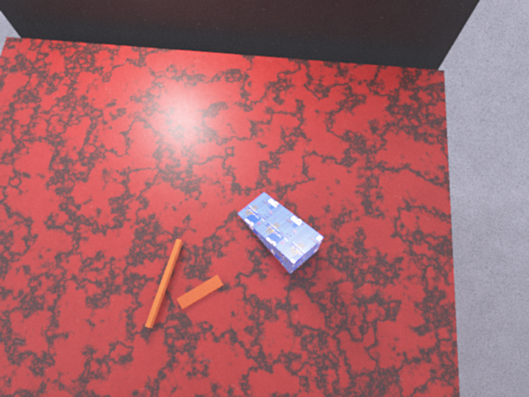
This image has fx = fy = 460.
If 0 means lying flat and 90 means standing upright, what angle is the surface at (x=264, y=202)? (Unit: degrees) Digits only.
33

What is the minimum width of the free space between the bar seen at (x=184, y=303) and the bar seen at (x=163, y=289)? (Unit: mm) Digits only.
30

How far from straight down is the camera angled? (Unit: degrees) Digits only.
19

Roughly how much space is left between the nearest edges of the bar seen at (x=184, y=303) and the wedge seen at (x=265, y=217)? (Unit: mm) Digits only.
121

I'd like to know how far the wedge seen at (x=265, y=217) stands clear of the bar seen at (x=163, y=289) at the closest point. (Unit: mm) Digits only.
137

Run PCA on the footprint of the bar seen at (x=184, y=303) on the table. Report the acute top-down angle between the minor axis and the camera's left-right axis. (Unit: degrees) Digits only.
58

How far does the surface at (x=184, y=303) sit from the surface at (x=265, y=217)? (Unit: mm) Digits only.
248

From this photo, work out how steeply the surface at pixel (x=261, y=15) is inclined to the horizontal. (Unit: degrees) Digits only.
90

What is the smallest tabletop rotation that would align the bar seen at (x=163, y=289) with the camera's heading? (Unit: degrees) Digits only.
16

